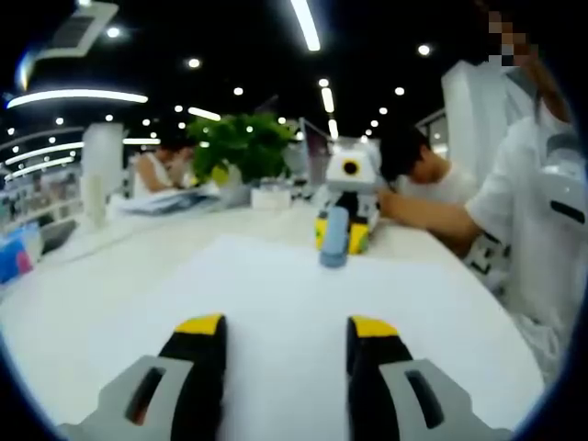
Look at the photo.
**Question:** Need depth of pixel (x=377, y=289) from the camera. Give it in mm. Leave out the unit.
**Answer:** 158

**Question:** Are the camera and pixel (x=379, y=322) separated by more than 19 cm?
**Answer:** no

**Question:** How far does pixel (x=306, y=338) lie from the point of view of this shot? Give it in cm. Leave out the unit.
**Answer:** 10.8

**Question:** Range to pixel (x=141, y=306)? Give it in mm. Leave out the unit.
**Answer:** 114

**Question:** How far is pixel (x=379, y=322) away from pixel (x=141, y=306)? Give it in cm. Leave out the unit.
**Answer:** 17.4

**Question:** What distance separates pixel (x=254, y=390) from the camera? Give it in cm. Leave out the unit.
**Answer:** 7.0

